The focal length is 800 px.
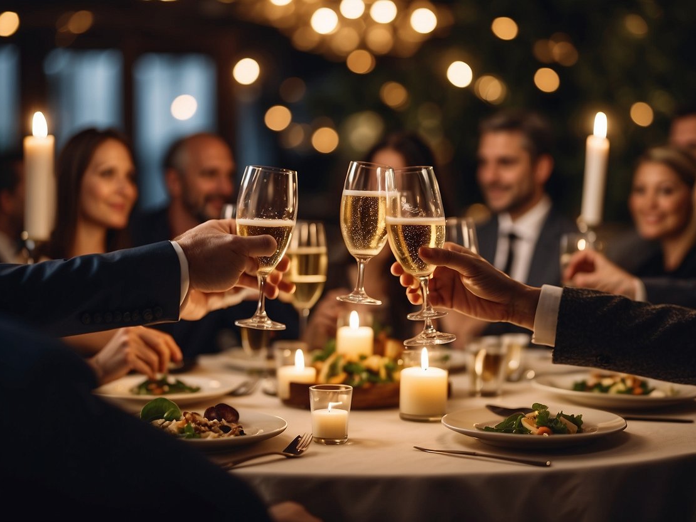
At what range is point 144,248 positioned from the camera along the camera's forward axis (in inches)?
69.7

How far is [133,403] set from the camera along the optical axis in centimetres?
201

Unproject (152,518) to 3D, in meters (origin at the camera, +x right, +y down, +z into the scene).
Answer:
(-0.25, 0.33, 1.03)

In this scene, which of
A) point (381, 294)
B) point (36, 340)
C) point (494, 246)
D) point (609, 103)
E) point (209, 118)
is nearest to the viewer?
point (36, 340)

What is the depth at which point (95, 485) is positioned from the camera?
991 mm

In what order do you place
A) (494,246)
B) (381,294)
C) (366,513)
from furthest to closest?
(494,246) > (381,294) > (366,513)

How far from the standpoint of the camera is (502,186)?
15.9 ft

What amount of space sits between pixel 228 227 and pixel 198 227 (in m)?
0.11

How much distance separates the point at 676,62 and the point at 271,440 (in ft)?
19.0

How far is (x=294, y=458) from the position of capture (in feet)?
5.24

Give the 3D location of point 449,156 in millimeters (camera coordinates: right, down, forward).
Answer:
(855, -879, 6759)

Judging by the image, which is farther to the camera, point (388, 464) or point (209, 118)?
point (209, 118)

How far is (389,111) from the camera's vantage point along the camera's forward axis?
23.3 ft

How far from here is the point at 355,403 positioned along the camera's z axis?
2.09m

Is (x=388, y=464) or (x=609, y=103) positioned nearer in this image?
(x=388, y=464)

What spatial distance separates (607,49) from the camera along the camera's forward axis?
632 cm

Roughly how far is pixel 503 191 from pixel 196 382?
9.76ft

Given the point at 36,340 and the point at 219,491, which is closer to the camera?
the point at 36,340

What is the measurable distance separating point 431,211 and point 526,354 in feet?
4.95

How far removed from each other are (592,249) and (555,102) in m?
4.13

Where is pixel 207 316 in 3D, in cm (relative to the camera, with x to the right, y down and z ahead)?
(-67, 26, 381)

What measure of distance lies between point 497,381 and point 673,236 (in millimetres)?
2403

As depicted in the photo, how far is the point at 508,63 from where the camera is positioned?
6.38 m
